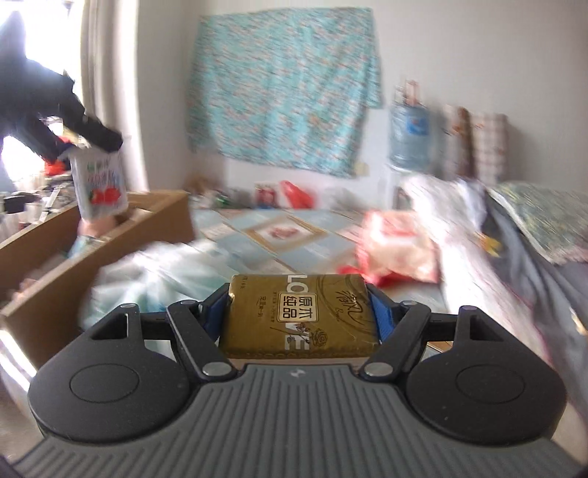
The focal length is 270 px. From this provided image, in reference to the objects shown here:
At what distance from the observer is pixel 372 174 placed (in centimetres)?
194.2

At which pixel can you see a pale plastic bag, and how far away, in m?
[154, 272], 0.246 m

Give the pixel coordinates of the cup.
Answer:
(99, 184)

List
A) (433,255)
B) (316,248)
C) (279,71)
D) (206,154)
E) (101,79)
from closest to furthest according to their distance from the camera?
1. (433,255)
2. (316,248)
3. (101,79)
4. (279,71)
5. (206,154)

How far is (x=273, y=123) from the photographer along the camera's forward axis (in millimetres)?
1900

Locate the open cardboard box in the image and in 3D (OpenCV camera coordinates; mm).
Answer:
(161, 209), at (-223, -28, 410)

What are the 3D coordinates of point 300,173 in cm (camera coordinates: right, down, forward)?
(2.1, -39.9, 202.3)

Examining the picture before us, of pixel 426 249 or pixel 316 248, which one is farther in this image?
pixel 316 248

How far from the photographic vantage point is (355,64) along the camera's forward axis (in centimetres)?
163.5

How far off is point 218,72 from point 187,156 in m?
0.720

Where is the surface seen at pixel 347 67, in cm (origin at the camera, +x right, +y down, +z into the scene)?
(34.7, -110.9, 165.4)

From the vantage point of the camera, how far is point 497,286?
0.282 metres

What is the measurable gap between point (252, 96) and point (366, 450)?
6.866 feet

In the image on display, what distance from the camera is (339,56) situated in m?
1.631

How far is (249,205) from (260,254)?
5.515 feet

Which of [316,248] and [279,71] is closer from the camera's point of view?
[316,248]

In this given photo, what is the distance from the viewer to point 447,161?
1.691 m

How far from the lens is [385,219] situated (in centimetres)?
48.8

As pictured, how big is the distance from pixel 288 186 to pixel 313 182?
210 mm

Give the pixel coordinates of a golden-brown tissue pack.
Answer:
(297,316)

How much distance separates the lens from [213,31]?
1.673 metres
